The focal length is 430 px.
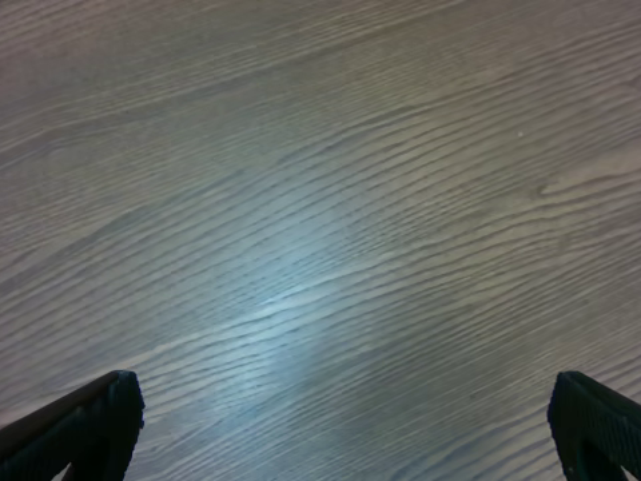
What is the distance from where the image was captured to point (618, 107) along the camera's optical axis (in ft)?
1.32

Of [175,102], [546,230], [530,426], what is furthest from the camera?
[175,102]

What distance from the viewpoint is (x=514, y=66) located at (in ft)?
1.35

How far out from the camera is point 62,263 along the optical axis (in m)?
0.38

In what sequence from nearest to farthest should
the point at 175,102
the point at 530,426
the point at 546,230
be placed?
the point at 530,426 → the point at 546,230 → the point at 175,102

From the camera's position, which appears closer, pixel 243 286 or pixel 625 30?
pixel 243 286

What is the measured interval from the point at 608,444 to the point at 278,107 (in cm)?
37.9

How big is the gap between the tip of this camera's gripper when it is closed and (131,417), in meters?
0.04

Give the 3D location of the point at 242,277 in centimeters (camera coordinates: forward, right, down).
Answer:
(37.4, -6.6, 3.1)

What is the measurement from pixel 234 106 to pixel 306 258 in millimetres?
159

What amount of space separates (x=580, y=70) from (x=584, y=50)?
23 mm

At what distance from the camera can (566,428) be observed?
87 mm

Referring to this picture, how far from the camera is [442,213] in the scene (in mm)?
384

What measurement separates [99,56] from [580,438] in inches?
18.75

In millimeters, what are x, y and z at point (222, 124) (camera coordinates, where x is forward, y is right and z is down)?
(403, -90, -107)

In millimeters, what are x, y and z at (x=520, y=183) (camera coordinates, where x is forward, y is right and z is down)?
(388, 183, -52)

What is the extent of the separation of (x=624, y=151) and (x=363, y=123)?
248 millimetres

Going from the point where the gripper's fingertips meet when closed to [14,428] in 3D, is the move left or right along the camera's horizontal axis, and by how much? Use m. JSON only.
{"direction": "left", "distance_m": 0.052}

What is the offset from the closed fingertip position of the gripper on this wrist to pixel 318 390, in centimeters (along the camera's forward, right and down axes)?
(26.0, -0.5, 8.8)

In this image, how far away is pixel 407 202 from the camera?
38.6cm

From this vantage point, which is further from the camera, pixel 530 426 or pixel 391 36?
pixel 391 36

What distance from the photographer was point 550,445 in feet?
1.13

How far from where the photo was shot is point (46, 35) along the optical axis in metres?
0.42

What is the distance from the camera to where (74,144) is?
400 mm

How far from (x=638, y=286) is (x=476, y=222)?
15.4cm

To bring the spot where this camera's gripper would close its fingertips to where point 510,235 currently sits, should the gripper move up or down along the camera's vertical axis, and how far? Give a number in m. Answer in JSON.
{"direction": "up", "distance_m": 0.039}

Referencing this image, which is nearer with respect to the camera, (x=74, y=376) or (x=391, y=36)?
(x=74, y=376)
